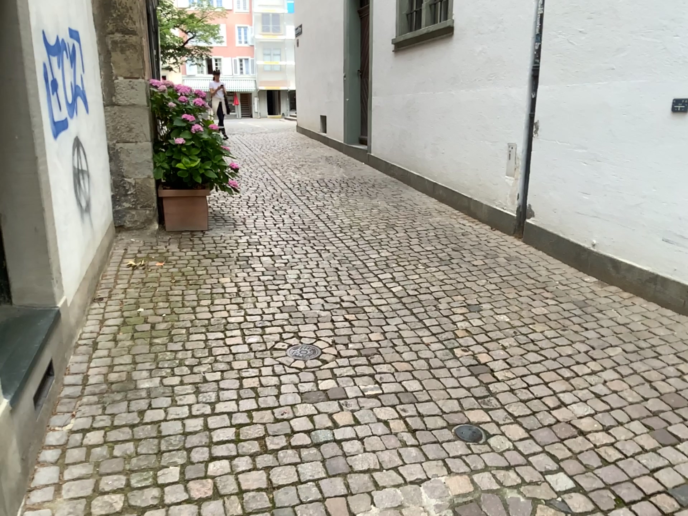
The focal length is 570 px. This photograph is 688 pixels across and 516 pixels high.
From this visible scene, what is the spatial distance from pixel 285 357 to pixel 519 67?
3.40m

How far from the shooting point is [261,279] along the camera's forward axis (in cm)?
415

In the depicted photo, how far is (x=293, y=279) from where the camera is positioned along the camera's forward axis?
4164mm

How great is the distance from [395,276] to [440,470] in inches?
84.8

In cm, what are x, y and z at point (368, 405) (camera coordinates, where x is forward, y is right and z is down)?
(260, 14, 67)

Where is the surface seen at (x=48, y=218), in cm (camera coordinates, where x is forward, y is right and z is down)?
(267, -135, -19)

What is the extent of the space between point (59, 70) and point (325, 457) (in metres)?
2.55

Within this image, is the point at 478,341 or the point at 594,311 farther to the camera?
the point at 594,311

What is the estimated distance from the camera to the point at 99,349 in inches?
118

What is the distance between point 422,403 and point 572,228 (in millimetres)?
2334

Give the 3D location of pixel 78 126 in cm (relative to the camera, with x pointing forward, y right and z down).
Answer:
(359, -163, -83)

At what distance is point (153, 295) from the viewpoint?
12.4ft

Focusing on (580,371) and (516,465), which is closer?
(516,465)

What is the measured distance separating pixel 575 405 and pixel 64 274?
2.58 m

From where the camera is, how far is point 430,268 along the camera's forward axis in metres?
4.39

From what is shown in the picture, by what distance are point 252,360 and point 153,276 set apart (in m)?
1.52

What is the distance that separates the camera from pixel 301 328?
3385 millimetres

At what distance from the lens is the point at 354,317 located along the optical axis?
356cm

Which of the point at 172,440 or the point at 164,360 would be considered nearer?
the point at 172,440

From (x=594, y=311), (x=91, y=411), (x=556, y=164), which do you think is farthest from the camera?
(x=556, y=164)

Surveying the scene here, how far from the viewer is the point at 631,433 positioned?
7.89 feet

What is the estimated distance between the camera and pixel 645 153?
358 centimetres

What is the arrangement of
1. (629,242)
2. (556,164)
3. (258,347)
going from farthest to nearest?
(556,164) > (629,242) > (258,347)
